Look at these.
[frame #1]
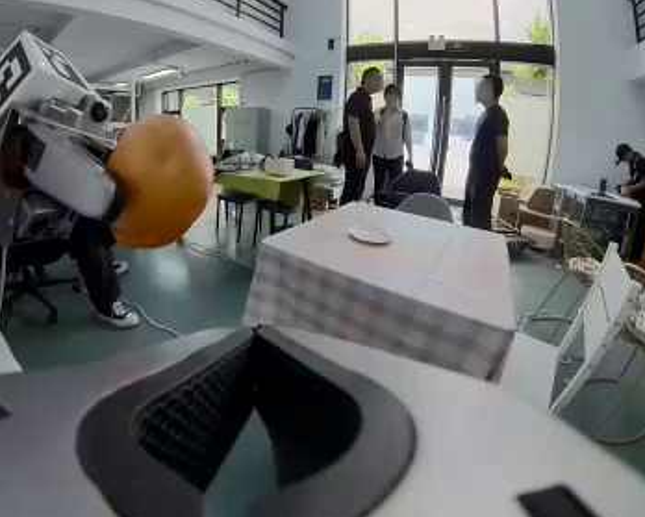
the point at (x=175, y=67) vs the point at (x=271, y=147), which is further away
It's the point at (x=271, y=147).
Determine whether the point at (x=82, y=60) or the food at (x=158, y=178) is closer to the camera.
The food at (x=158, y=178) is nearer.
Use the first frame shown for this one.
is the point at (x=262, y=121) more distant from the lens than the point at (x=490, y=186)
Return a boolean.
true
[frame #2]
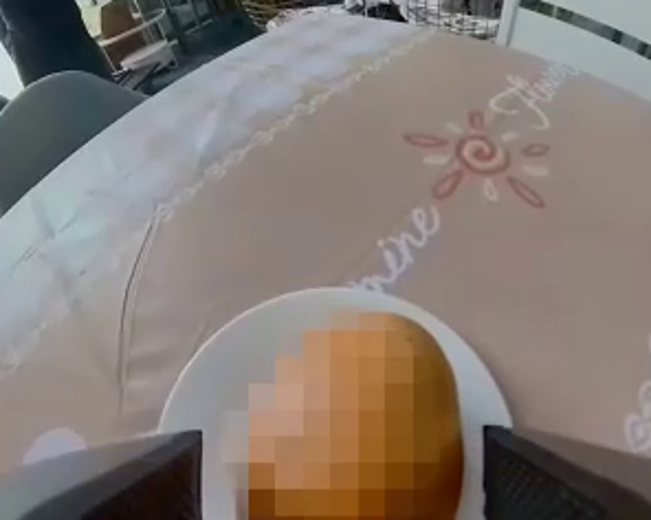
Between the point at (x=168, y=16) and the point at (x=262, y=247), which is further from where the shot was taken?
I'd go with the point at (x=168, y=16).
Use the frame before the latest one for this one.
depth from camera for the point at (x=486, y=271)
0.83 metres or so.
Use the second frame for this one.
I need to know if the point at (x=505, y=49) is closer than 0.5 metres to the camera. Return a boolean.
true
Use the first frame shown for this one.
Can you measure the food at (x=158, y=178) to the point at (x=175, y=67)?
I'd say 5.71 metres.
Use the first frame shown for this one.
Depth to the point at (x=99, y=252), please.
The point at (x=99, y=252) sits about 1.21 metres away.
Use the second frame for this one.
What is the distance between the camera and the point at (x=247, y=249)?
0.21 metres or so.
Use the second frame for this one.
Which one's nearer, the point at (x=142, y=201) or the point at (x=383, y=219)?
The point at (x=383, y=219) is nearer the lens.
